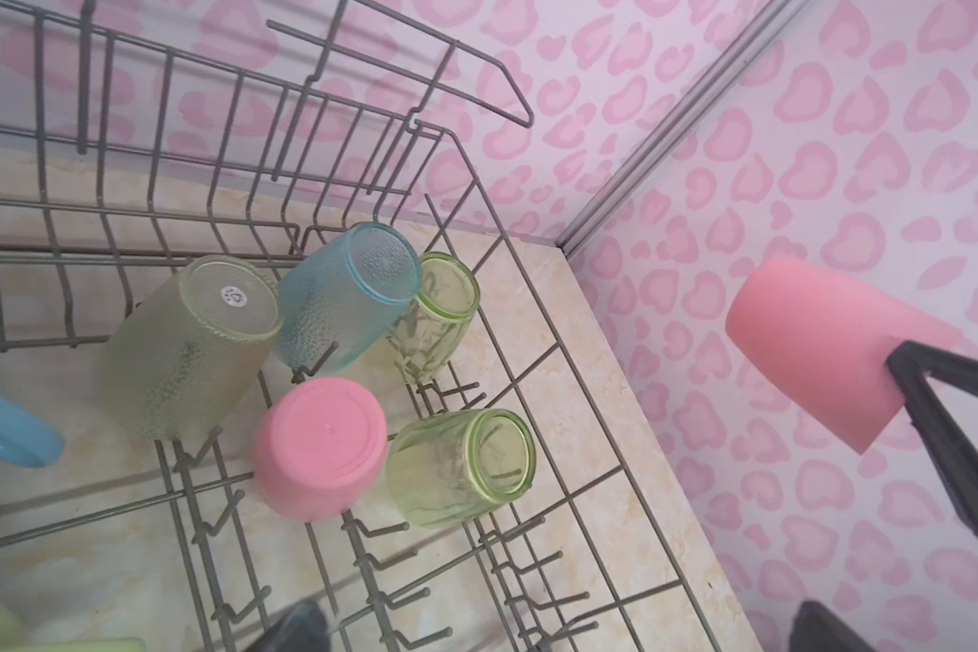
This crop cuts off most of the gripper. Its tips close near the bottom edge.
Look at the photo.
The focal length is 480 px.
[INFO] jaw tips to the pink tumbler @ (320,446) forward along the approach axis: 5.8 in.
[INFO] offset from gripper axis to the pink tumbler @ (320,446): Left by 4.8 in; down by 2.7 in.
